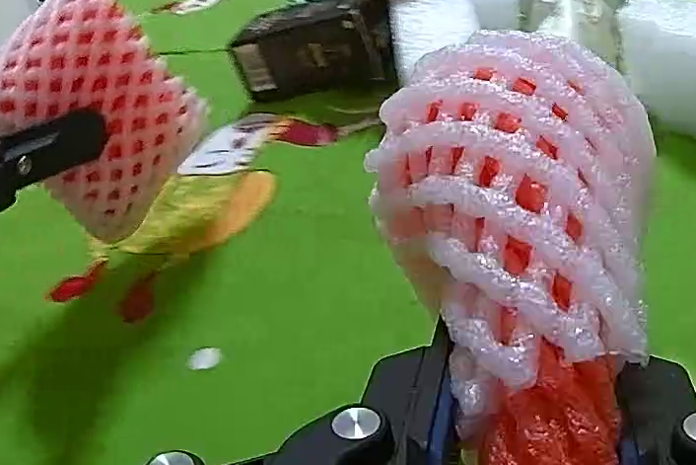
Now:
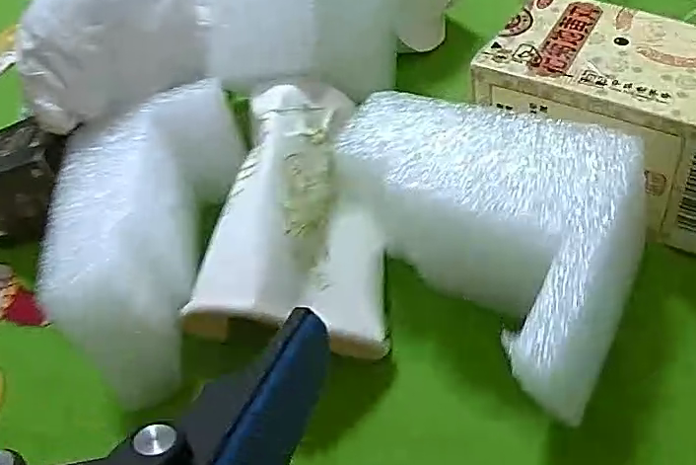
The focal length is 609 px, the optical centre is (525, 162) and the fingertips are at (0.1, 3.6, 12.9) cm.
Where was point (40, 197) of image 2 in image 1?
[339, 47]
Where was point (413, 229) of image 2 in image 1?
[674, 60]
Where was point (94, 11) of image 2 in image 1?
out of view
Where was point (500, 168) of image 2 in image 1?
out of view
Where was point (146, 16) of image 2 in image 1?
out of view
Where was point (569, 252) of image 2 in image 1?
out of view
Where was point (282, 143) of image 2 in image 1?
[575, 15]
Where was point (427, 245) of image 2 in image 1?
[682, 70]
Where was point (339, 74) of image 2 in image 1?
out of view
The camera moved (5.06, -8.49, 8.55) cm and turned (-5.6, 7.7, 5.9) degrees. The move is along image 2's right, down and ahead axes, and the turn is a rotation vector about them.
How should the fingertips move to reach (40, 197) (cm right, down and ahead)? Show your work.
Same point in image 1: (339, 47)
Lens distortion: too large to triangulate
Estimated depth ≈ 18.3 cm
Right of the camera ≈ -19.1 cm
Down from the camera ≈ 1.4 cm
Offset = (right, down, depth) - fingertips = (-19.1, 1.4, 18.3) - (0.1, 3.6, 12.9) = (-19.2, -2.2, 5.4) cm
Between the fingers? no
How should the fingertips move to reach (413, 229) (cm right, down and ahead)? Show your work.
Same point in image 1: (674, 60)
Lens distortion: small
Without the rotation = (674, 60) rotated by (5.6, -7.7, -5.9) degrees = (578, -10)
Parallax in y = -10 - 229 = -239 px
Pixels from centre = -10 - 162 = -172 px
Depth = (focal length × move down - pixels from centre × move ahead) / parallax = (609 × (-8.49) - (-172) × 8.55) / (-239) = (-5170.41 - (-1470.6)) / (-239) = -3699.81 / (-239) = 15.5 cm
Right of the camera = (x - centre x) × depth / focal length = (413 - 525) × 15.5 / 609 = -2.9 cm
Down from the camera = (y - centre y) × depth / focal length = (229 - 162) × 15.5 / 609 = 1.7 cm
Offset = (right, down, depth) - fingertips = (-2.9, 1.7, 15.5) - (0.1, 3.6, 12.9) = (-3.0, -1.9, 2.6) cm
Between the fingers? no
